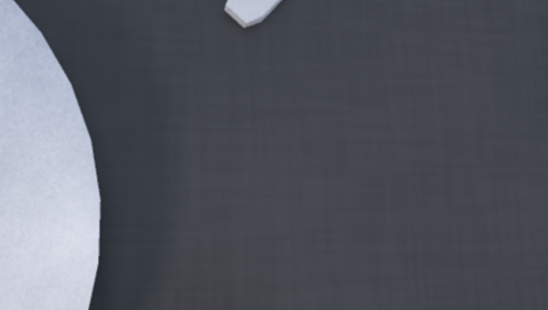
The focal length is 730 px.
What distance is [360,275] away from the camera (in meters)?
0.26

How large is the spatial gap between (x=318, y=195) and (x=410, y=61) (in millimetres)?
64

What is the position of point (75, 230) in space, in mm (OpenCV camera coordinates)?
(-58, 22, 222)

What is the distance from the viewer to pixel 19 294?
0.22m

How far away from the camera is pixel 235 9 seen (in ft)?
0.85

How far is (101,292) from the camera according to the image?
24.0cm

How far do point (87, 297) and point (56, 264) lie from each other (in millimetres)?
14

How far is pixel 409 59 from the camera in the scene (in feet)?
0.90

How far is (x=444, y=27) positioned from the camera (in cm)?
27.9

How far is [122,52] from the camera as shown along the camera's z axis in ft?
0.84

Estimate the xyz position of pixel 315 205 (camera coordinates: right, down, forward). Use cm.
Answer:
(1.5, 1.8, 25.7)

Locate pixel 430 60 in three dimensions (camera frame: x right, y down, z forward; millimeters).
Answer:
(60, -36, 275)

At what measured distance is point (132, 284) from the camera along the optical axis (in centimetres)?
24.2

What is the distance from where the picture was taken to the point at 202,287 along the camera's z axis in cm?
24.5
